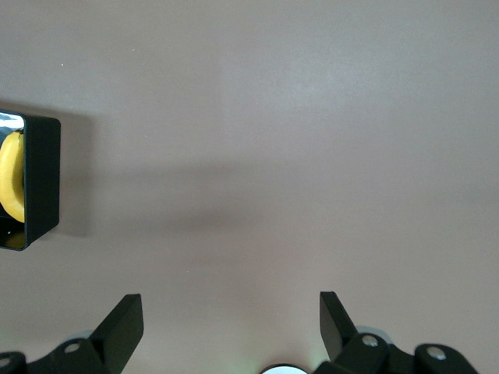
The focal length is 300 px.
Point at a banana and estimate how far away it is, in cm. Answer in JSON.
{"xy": [9, 178], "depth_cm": 51.4}
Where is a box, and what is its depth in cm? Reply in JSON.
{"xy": [44, 183], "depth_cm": 54.8}
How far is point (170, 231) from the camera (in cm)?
62.5
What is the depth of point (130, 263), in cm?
64.7
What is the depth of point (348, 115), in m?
0.553
